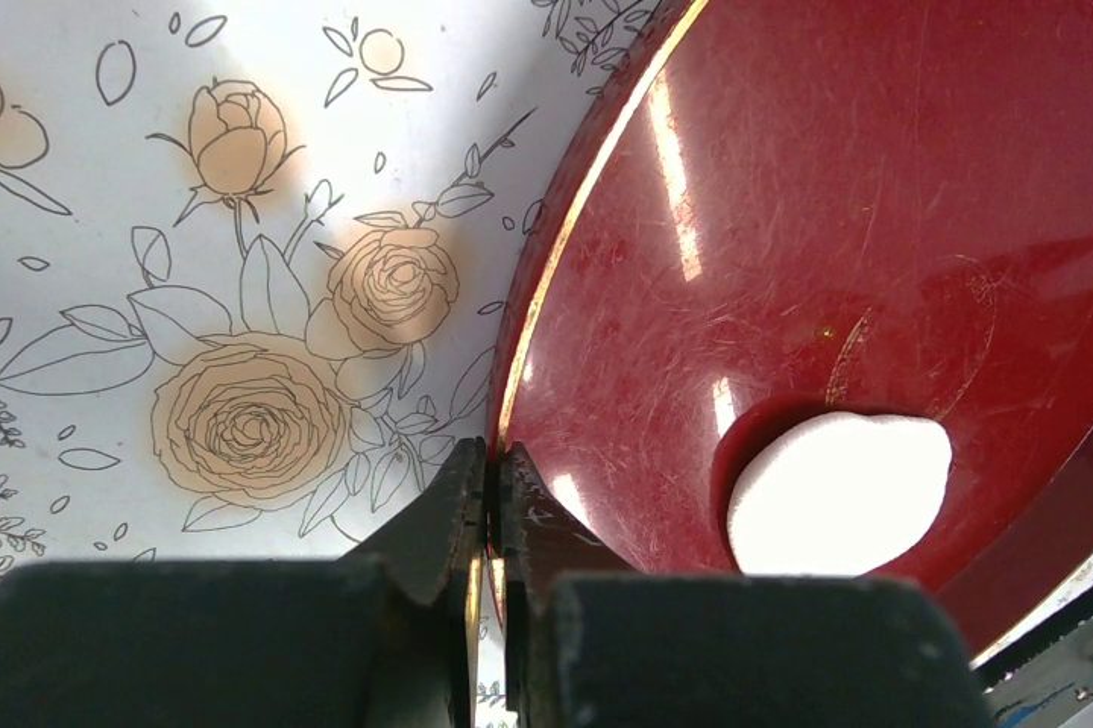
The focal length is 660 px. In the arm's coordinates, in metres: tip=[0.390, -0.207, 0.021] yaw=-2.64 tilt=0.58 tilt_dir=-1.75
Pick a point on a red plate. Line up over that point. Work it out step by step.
Red plate: pixel (834, 238)
Where the gripper would land: (474, 432)
Error right in the image ≈ 0.096 m
Error up in the image ≈ 0.041 m
Image right, in the arm's axes = (cos(yaw), sin(yaw)) = (cos(-2.64), sin(-2.64)) = (-0.877, -0.481)
Image up, in the arm's axes = (-sin(yaw), cos(yaw)) = (0.481, -0.877)
Move = error right · image right + error up · image up = 0.096 · (-0.877, -0.481) + 0.041 · (0.481, -0.877) = (-0.064, -0.082) m
Goal = tip + move = (0.390, -0.207) + (-0.064, -0.082) = (0.326, -0.289) m
Distance to move = √((-0.064)² + (-0.082)²) = 0.104 m
Lined up already (within 0.02 m)? 0.104 ≥ 0.02, so no
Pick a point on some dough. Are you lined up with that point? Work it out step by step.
Dough: pixel (838, 493)
Where the gripper would land: (474, 432)
Error right in the image ≈ 0.117 m
Error up in the image ≈ -0.042 m
Image right, in the arm's axes = (cos(yaw), sin(yaw)) = (cos(-2.64), sin(-2.64)) = (-0.877, -0.481)
Image up, in the arm's axes = (-sin(yaw), cos(yaw)) = (0.481, -0.877)
Move = error right · image right + error up · image up = 0.117 · (-0.877, -0.481) + (-0.042) · (0.481, -0.877) = (-0.123, -0.019) m
Goal = tip + move = (0.390, -0.207) + (-0.123, -0.019) = (0.267, -0.226) m
Distance to move = √((-0.123)² + (-0.019)²) = 0.124 m
Lined up (within 0.02 m)? 0.124 ≥ 0.02, so no
